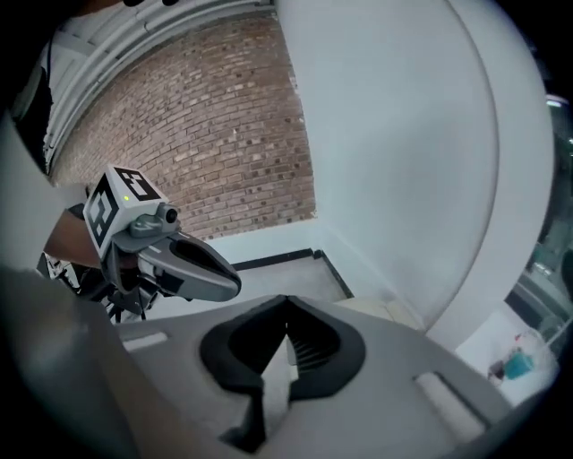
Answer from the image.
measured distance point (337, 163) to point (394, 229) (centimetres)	44
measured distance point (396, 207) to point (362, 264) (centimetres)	34
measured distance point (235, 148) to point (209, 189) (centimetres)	38
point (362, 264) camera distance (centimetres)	59
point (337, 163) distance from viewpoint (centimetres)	64
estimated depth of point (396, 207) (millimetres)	345
